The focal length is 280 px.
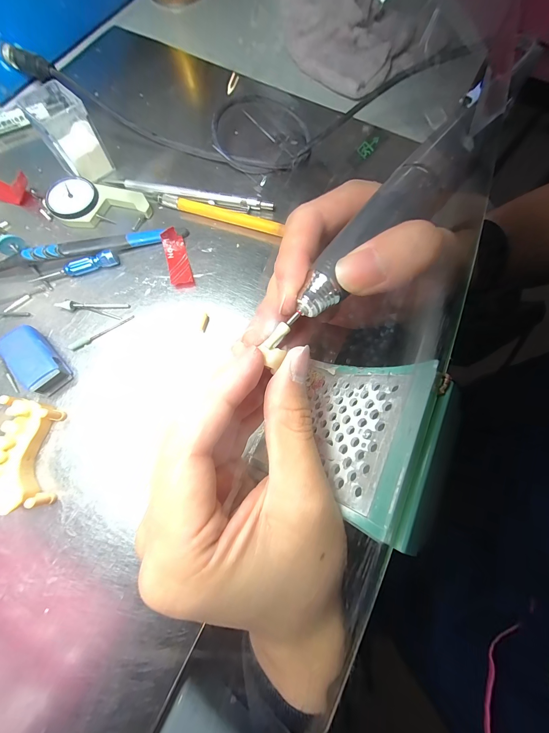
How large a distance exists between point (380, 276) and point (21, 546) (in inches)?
9.12

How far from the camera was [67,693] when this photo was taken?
0.139m

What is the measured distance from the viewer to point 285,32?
0.273 metres

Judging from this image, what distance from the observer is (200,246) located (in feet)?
0.716

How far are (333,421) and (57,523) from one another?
6.64 inches

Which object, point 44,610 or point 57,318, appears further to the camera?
point 57,318

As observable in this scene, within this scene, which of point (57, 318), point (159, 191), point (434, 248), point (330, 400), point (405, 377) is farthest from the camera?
point (159, 191)

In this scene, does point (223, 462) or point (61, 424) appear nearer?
point (223, 462)

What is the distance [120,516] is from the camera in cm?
16.1

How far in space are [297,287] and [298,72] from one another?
0.317 m

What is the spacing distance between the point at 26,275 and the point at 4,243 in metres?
0.025

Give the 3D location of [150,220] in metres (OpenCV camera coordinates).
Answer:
(-0.100, -0.118, 0.225)

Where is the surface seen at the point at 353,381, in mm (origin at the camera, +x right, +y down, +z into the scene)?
(44, 8, 156)

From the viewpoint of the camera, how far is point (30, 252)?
0.645 ft

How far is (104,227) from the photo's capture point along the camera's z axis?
0.222m

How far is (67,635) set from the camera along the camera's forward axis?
5.74 inches

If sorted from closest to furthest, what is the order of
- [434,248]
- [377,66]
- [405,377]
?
1. [434,248]
2. [405,377]
3. [377,66]

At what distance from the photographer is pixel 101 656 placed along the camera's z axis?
14.1 centimetres

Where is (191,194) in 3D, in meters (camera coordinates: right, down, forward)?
(-0.067, -0.140, 0.226)

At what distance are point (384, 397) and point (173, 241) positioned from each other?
187 mm

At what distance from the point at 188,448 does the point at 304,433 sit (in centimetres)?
4.4

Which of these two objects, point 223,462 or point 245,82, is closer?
point 223,462

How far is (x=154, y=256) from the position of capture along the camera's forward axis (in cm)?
21.4
